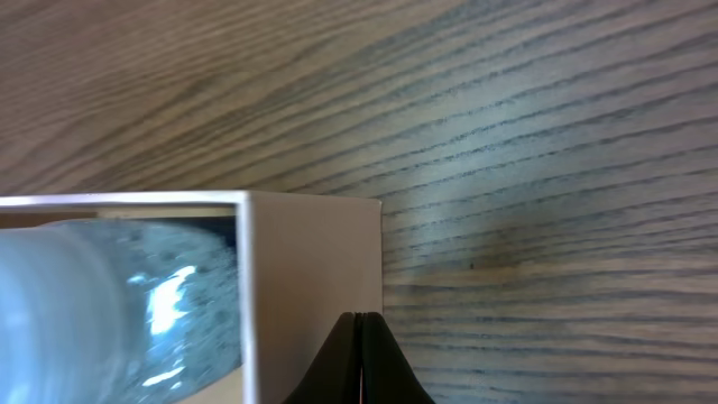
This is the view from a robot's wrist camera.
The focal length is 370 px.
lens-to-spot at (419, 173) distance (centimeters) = 16.5
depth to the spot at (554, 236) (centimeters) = 14.7
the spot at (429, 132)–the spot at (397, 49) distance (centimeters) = 4.2
